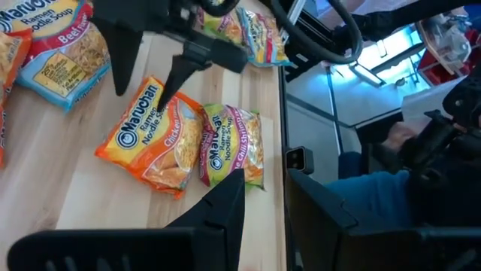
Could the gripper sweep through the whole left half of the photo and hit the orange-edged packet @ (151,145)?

yes

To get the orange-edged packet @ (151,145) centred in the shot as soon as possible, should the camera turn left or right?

left

